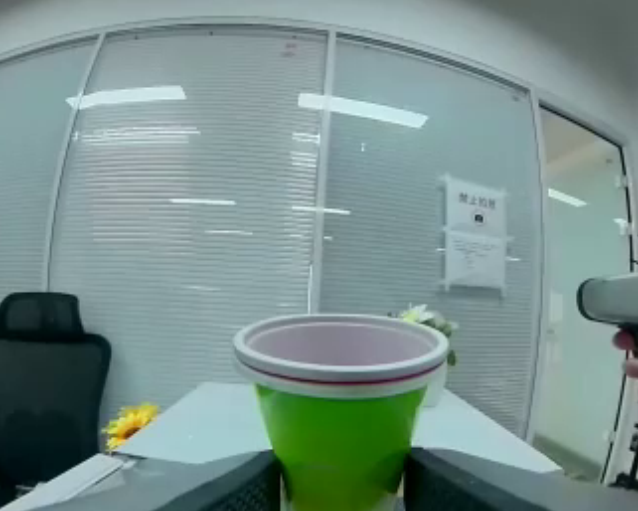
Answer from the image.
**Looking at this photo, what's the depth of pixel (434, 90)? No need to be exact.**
Approx. 1.4 m

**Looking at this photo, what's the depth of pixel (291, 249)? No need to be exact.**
Approx. 1.2 m

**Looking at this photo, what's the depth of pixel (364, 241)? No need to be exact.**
Approx. 1.2 m

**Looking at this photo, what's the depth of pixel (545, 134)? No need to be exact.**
Approx. 1.4 m

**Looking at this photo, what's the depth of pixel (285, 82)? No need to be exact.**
Approx. 1.3 m

